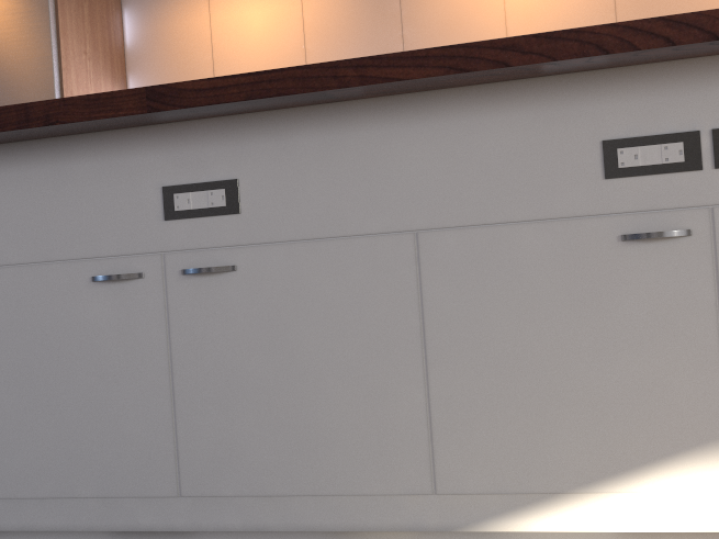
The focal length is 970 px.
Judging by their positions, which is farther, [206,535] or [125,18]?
[125,18]

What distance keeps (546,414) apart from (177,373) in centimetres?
72

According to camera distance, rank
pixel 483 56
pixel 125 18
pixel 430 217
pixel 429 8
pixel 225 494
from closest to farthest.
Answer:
pixel 483 56 < pixel 430 217 < pixel 225 494 < pixel 429 8 < pixel 125 18

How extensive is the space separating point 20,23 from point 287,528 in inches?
132

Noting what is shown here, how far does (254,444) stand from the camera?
188 cm

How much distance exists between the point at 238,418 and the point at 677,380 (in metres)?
0.82

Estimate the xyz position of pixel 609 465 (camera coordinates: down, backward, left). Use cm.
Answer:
(34, -168, -44)

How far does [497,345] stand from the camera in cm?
173

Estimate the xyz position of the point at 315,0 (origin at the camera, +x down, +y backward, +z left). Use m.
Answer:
(-1.29, -4.65, 0.21)

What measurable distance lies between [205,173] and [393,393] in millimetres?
561

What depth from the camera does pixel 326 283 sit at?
1.83m

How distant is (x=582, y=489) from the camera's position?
1690mm

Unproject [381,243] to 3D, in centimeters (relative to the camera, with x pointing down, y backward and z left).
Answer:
(-5, -180, -4)

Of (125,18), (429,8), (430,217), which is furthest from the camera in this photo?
(125,18)

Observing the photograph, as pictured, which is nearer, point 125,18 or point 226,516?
point 226,516

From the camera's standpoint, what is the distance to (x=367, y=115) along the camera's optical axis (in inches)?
70.9

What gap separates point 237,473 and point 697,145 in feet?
3.42

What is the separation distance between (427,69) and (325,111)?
0.26 metres

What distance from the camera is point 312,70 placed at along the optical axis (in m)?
1.71

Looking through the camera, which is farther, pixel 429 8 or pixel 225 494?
pixel 429 8

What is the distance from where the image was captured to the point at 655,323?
1648mm

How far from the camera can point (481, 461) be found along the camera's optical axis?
1.75 metres

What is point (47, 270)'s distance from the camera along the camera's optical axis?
201cm
